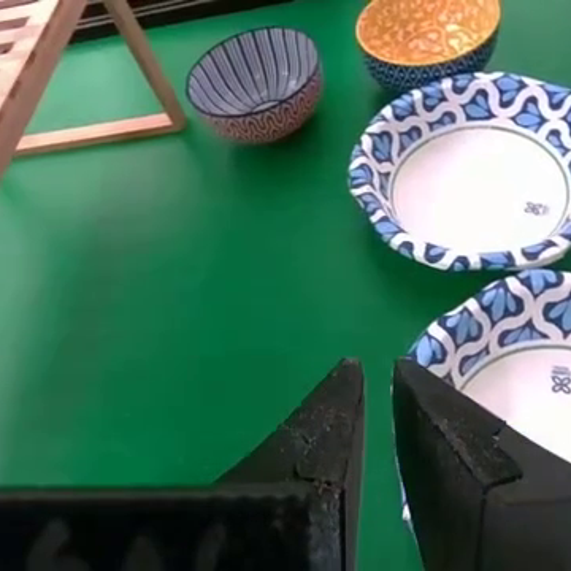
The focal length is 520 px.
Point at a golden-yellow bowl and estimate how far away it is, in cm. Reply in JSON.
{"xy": [413, 32], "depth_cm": 47.9}
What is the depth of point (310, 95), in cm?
42.0
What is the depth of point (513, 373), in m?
0.313
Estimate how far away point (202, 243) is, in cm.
42.6
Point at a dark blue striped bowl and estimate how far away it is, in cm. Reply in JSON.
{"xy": [254, 86], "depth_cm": 48.3}
